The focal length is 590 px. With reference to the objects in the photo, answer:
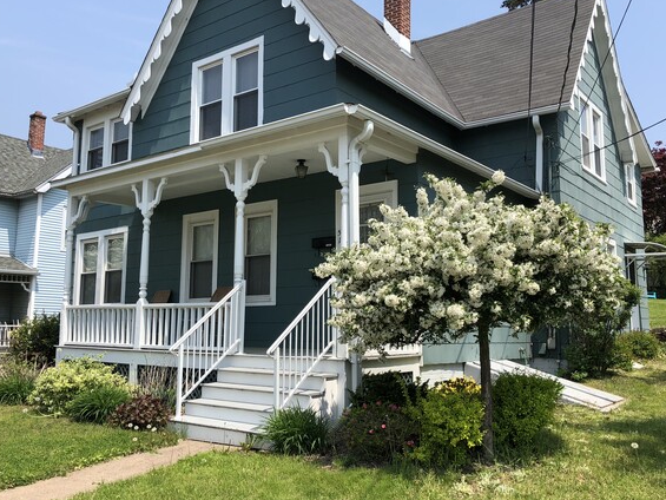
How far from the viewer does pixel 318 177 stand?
1033 cm

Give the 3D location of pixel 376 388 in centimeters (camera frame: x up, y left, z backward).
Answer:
(-162, -51, -688)

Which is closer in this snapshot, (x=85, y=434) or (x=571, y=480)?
(x=571, y=480)

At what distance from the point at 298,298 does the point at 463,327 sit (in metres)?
5.17

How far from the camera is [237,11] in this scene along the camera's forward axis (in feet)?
37.7

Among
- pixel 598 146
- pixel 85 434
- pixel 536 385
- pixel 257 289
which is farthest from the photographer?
pixel 598 146

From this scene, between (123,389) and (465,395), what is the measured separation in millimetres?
5411

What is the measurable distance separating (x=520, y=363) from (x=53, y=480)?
829 centimetres

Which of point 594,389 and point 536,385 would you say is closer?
point 536,385

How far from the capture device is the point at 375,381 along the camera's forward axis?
6.96m

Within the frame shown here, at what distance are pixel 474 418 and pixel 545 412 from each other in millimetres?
959

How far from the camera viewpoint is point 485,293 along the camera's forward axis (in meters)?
5.37

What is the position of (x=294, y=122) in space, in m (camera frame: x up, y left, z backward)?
(1.73, 0.53, -8.02)

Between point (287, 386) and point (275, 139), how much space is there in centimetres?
357

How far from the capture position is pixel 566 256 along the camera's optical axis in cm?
538

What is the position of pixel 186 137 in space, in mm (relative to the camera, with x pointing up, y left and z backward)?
(2263, 2940, -11940)

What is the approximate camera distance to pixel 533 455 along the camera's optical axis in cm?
572

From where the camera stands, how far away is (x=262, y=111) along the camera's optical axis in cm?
1075

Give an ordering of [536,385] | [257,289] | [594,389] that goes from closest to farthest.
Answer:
[536,385] < [594,389] < [257,289]

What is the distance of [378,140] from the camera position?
8.18m

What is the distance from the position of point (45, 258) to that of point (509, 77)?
17.4 meters

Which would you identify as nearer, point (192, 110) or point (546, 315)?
point (546, 315)

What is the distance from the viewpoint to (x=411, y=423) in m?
5.82
